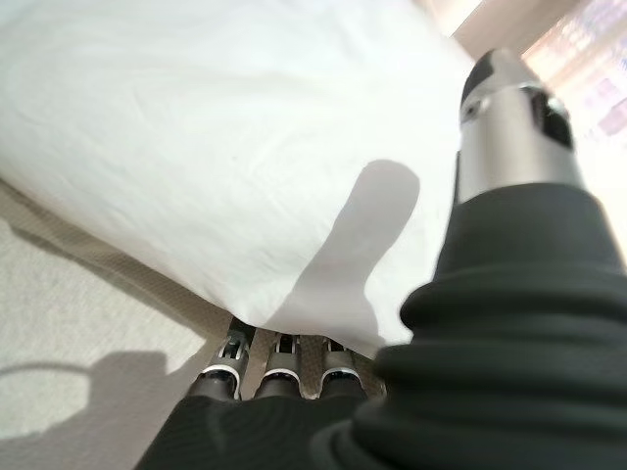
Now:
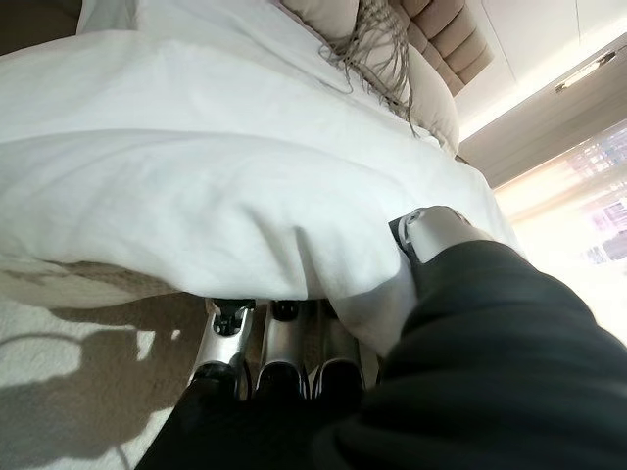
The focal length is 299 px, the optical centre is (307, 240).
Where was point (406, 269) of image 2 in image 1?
moved
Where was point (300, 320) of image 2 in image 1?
moved
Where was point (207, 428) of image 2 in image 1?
on the gripper
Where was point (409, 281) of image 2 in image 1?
moved
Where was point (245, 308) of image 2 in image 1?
on the gripper
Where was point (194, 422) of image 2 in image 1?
on the gripper
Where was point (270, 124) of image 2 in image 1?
out of view
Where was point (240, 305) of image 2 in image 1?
on the gripper
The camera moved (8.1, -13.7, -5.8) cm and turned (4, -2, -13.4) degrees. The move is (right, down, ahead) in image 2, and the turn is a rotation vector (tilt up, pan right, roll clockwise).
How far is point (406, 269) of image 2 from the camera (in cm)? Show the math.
Match in image 1: it moved, so can't triangulate
Depth ≈ 8.1 cm
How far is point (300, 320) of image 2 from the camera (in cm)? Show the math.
Match in image 1: it moved, so can't triangulate
Depth ≈ 10.8 cm
